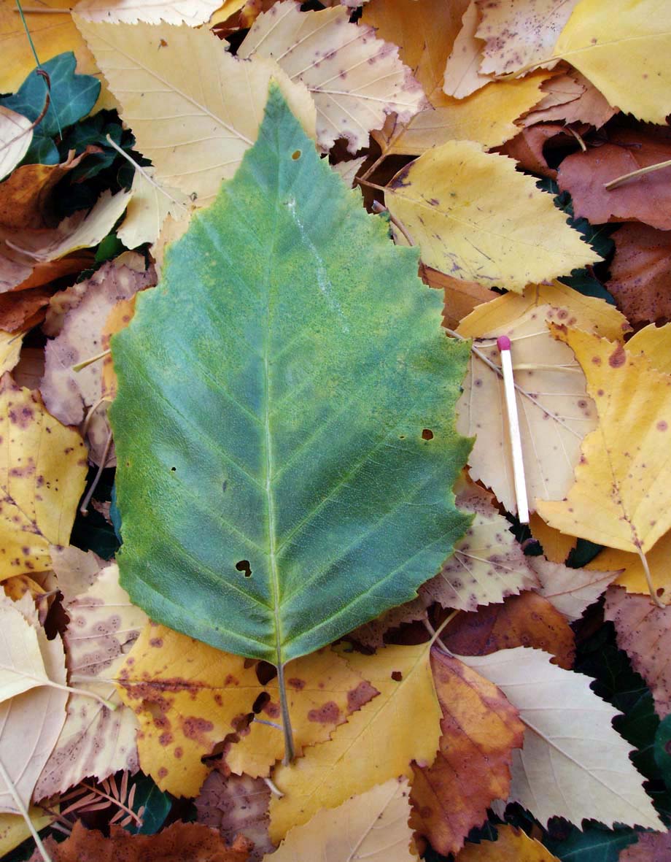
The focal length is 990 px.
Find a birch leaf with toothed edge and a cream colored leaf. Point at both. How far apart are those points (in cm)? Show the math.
Birch leaf with toothed edge: at (284, 417), depth ≈ 20.8 cm
Cream colored leaf: at (189, 100), depth ≈ 24.3 cm
Gap in the image plane ≈ 8.2 cm
Depth gap = 24.3 - 20.8 = 3.5 cm
Total distance = √(gap in the image plane² + depth gap²) = √(8.2² + 3.5²) = 8.9 cm
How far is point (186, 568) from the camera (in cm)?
21.6
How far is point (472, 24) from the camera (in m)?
0.257
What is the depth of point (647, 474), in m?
0.236
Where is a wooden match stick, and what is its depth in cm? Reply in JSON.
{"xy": [513, 428], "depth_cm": 24.5}
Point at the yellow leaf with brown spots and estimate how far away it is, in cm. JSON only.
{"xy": [222, 705], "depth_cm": 22.7}
